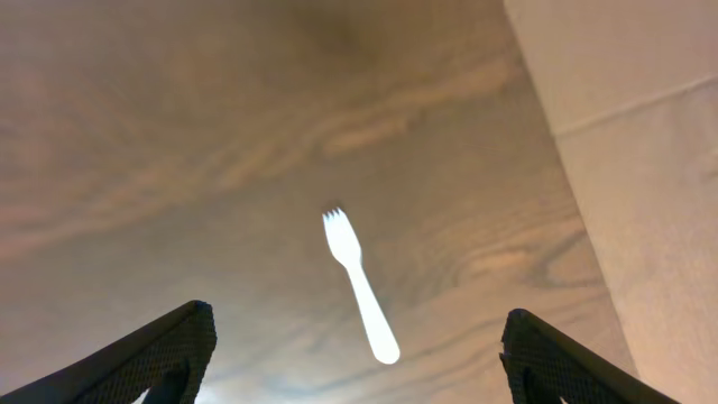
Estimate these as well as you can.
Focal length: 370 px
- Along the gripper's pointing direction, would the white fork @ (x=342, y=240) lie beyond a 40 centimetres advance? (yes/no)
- No
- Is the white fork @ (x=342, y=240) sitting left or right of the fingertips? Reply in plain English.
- To bring the tool in line with the white fork @ (x=342, y=240), nudge it left.
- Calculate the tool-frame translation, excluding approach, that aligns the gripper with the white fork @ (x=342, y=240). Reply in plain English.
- To line the gripper up with the white fork @ (x=342, y=240) in its own frame, it should move 1.5 centimetres to the left and 11.7 centimetres down.
